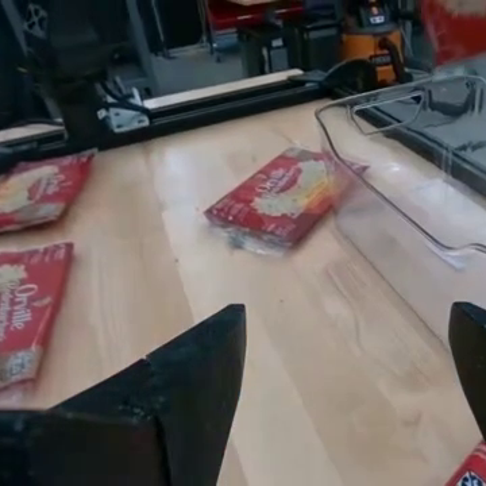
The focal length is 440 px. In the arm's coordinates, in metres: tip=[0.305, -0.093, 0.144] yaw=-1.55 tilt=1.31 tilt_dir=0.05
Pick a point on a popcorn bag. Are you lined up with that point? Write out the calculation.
Popcorn bag: pixel (471, 26)
Going straight down, the gripper lands: below the picture
Error right in the picture ≈ 0.095 m
Error up in the picture ≈ 0.220 m
Picture right, in the arm's axes = (cos(yaw), sin(yaw)) = (cos(-1.55), sin(-1.55)) = (0.021, -1.000)
Picture up, in the arm's axes = (-sin(yaw), cos(yaw)) = (1.000, 0.021)
Move = error right × picture right + error up × picture up = 0.095 × (0.021, -1.000) + 0.220 × (1.000, 0.021) = (0.222, -0.090) m
Goal = tip + move = (0.305, -0.093) + (0.222, -0.090) = (0.527, -0.183) m
Distance to move = √(0.222² + (-0.090)²) = 0.240 m
Lined up (within 0.02 m)? 0.240 ≥ 0.02, so no
